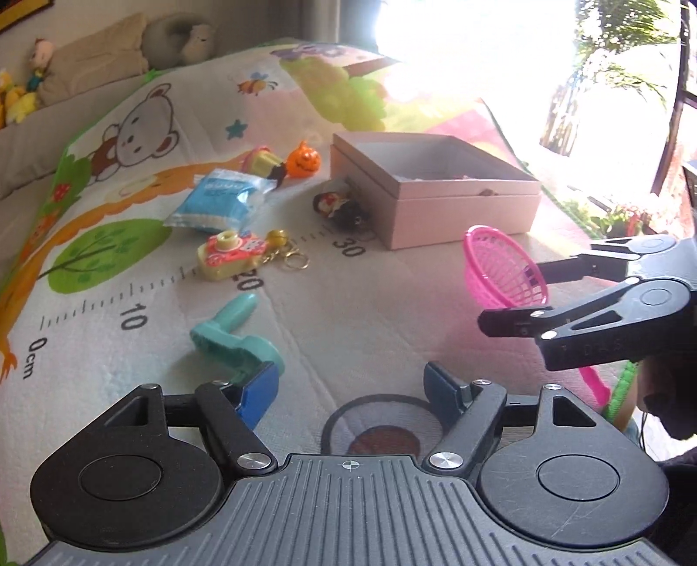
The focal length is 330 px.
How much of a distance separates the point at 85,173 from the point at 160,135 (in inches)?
8.83

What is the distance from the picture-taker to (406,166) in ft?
1.527

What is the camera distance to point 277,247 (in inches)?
11.31

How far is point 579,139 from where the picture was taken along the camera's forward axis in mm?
1418

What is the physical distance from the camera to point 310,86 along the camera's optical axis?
0.566 meters

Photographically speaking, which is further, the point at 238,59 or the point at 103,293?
the point at 238,59

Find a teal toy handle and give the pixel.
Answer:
(231, 335)

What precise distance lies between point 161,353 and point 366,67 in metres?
0.673

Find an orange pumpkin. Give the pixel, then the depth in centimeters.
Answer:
(305, 161), 43.0 centimeters

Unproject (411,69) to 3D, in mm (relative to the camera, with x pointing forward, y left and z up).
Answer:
(605, -138, 490)

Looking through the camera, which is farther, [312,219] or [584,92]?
[584,92]

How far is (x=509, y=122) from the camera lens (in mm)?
1816

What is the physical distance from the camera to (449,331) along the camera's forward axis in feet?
0.741

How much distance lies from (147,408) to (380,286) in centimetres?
20.5

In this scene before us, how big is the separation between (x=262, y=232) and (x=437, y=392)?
0.253 metres

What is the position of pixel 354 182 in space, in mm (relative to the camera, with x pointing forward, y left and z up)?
(352, -5, 117)

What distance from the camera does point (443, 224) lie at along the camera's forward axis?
0.304 m

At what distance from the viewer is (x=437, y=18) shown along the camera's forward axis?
75.16 inches

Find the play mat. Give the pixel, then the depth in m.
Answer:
(392, 305), 0.245 m

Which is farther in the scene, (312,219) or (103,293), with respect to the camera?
(312,219)
